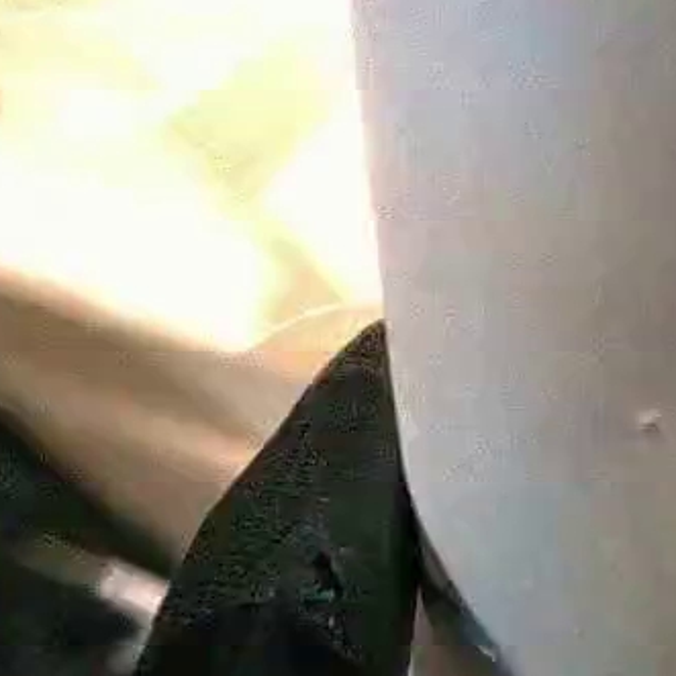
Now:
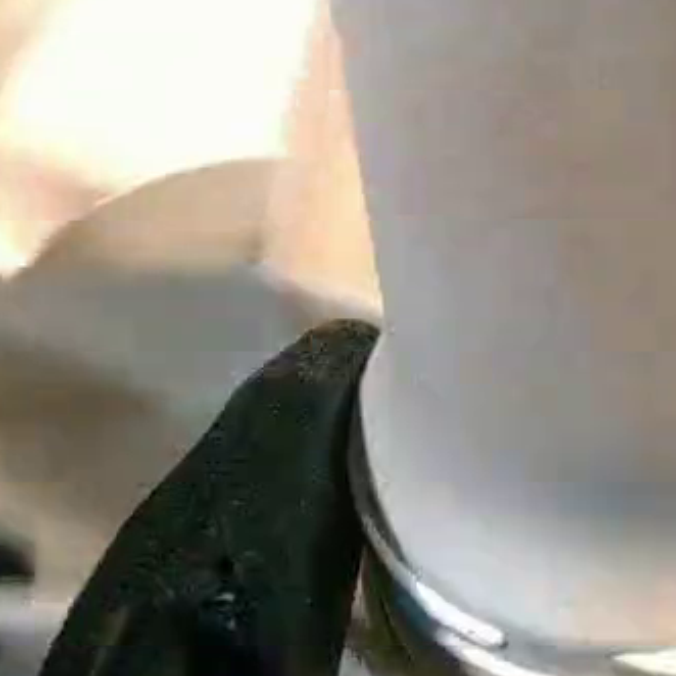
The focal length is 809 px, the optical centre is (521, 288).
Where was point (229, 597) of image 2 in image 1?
on the gripper
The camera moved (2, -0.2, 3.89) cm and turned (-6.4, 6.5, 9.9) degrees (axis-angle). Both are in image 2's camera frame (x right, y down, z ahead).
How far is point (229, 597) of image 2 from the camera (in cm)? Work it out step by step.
In image 1: it moves with the camera, so can't triangulate
Depth by eye ≈ 6.2 cm
